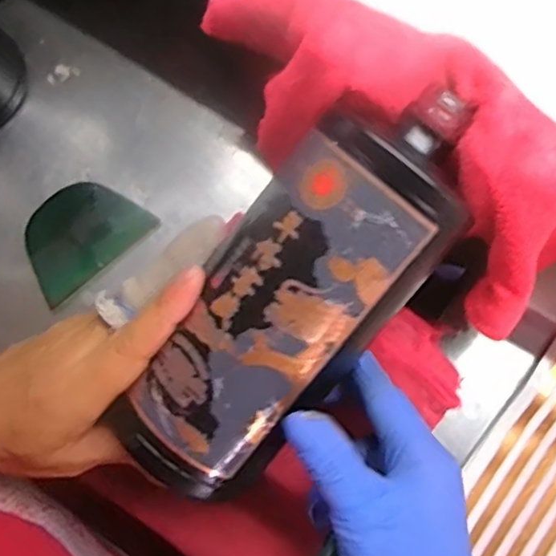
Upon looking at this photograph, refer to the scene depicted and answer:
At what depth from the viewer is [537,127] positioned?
250mm

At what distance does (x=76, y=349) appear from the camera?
282 millimetres

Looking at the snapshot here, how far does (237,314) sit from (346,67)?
0.110 metres

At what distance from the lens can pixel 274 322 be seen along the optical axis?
25.0 centimetres

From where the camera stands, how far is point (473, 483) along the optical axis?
0.363 meters

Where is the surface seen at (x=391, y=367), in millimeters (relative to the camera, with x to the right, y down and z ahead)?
(61, 47, 335)

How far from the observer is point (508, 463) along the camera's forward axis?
36.4 centimetres

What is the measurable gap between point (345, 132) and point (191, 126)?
183mm

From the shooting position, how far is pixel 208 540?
1.077 feet

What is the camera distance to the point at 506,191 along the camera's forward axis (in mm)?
253

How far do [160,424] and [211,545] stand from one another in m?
0.099

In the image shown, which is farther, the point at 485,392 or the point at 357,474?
the point at 485,392

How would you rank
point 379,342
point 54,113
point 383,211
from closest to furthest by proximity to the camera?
1. point 383,211
2. point 379,342
3. point 54,113

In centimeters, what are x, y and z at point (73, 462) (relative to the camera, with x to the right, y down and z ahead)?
(-9.1, 8.3, 29.1)

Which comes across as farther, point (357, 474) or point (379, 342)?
point (379, 342)

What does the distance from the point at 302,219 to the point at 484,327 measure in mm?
120

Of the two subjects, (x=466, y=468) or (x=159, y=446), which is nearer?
(x=159, y=446)

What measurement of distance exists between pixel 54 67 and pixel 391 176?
0.279 meters

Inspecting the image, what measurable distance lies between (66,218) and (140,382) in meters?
0.168

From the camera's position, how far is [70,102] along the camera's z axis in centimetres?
42.8

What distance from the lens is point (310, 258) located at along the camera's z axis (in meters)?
0.245

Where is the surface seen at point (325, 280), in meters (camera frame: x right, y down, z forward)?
(0.018, 0.001, 0.245)

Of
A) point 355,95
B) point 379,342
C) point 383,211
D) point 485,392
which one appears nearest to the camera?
point 383,211
